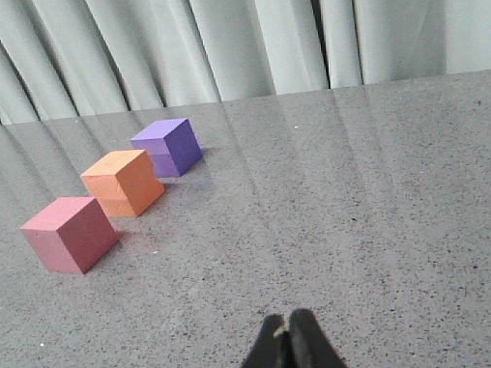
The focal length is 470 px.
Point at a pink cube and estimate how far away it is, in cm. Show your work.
Location: (71, 234)
Endpoints: (39, 257), (104, 214)
Size in the image = √((104 − 39)² + (257 − 214)²) = 78 px
Real size ≈ 8.1 cm
Depth = focal length × real size ÷ size in the image = 470 × 8.1 ÷ 78 = 48.8 cm
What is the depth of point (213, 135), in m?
0.734
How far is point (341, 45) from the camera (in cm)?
71.8
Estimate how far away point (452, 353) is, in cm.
30.4
